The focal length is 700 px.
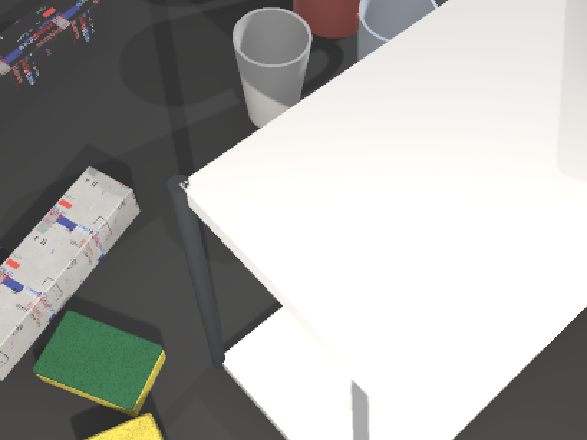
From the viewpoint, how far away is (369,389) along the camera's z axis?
0.301 metres

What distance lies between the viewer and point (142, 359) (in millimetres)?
562

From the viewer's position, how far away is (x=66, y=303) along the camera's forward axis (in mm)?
612

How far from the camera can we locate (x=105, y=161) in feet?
2.249

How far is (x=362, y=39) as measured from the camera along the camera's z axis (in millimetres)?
650

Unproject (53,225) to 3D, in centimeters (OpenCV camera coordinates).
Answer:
(-20.3, 0.5, 60.3)

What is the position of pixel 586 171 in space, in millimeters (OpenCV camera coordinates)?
(149, -25, 355)

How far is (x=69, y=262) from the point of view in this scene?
58.7cm

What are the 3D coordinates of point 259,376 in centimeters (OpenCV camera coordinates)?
(-2.8, 12.8, 57.0)

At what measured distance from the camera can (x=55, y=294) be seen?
23.17 inches

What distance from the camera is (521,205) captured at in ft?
1.127

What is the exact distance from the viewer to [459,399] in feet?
0.968
